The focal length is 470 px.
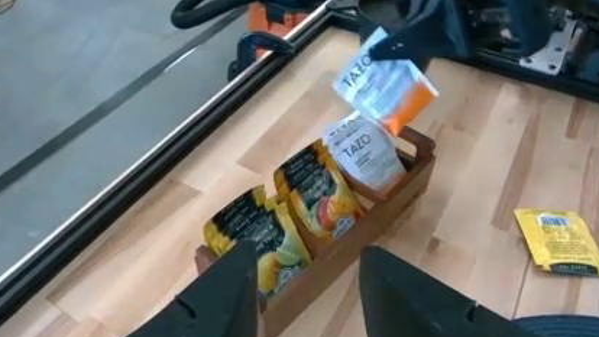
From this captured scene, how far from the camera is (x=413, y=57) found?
0.408 metres

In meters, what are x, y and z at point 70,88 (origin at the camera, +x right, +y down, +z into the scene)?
(-1.056, -0.366, 2.099)

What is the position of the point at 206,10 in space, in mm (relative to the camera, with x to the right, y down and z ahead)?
(-381, -638, 1896)

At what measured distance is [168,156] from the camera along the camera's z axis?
0.507m

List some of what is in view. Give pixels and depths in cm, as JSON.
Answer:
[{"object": "orange-and-white tea sachet", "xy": [391, 88], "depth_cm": 41.3}]

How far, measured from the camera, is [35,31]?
2471 mm

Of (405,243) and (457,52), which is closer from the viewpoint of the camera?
(457,52)

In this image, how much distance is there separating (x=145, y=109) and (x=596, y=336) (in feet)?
6.210

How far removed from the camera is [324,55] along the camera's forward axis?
691 mm

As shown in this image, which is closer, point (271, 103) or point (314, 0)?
point (271, 103)

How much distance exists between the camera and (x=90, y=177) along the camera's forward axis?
66.95 inches

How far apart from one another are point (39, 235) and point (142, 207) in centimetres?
125.5

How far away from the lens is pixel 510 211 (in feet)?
1.594

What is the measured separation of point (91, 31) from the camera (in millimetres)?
2481

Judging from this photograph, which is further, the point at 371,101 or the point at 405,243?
the point at 405,243

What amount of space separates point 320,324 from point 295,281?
5.1 cm

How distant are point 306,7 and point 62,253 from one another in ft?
4.868

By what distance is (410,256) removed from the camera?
44.0 cm
